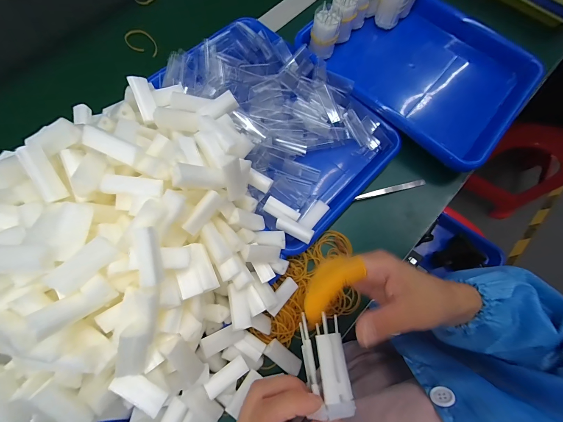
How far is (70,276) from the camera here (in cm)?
19.8

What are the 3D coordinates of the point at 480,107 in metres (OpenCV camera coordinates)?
(0.350, -0.181, 0.467)

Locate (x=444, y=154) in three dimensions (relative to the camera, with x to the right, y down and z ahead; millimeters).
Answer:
(231, -81, 378)

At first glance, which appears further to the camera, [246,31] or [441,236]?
[441,236]

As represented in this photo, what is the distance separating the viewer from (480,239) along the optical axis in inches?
25.07

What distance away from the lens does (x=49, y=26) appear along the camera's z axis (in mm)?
1439

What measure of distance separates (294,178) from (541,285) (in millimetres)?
308

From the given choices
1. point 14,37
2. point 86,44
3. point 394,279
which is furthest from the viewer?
point 86,44

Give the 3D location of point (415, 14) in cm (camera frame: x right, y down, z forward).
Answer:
(24.0, -35.3, 47.9)

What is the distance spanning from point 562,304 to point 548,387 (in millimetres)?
90

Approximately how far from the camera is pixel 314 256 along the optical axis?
351mm

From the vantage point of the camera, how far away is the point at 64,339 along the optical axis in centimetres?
20.2

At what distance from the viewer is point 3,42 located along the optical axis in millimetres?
1293

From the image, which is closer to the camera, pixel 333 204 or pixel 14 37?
pixel 333 204

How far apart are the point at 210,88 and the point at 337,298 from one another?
0.33m

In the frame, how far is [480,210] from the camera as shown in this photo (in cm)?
122.9

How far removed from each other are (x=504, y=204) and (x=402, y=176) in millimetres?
1042

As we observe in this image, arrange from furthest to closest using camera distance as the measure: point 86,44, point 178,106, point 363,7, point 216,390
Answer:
point 86,44 → point 363,7 → point 178,106 → point 216,390

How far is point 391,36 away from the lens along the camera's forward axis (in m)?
0.51

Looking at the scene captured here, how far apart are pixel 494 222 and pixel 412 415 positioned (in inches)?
51.81

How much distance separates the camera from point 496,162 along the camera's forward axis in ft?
3.92

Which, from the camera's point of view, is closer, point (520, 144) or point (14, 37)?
point (520, 144)

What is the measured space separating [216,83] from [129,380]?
35.7 centimetres
